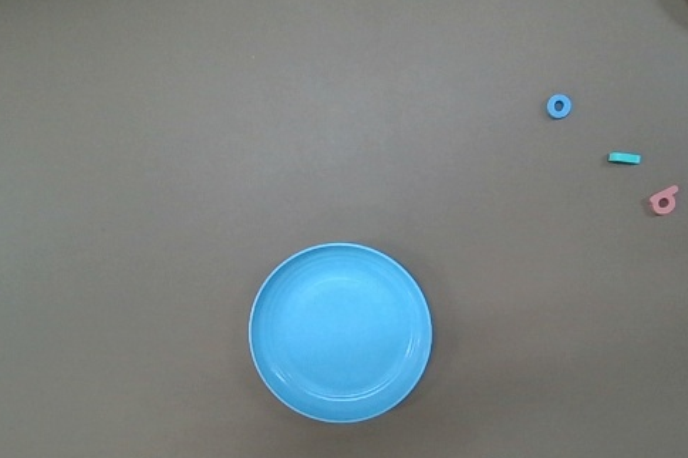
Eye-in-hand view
Q1. How wide does the blue plate measure (millimetres)?
A1. 197mm

